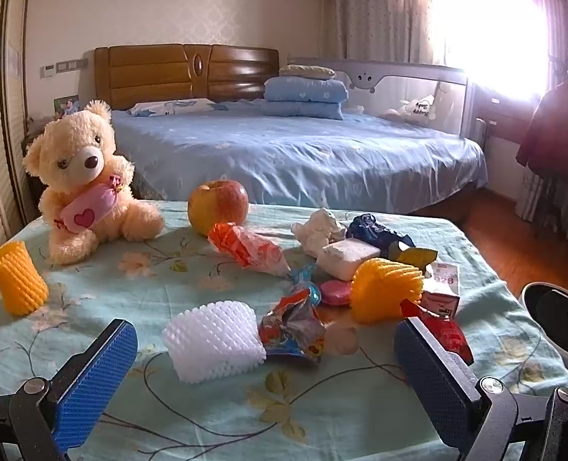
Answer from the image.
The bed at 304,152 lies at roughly 77.6 cm from the camera.
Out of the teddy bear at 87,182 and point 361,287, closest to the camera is point 361,287.
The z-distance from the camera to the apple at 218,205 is 43.6 cm.
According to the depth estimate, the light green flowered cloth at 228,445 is 18.6 cm from the camera.
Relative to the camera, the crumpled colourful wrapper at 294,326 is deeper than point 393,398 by 5.1 cm.
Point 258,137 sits 101.9 cm from the camera.
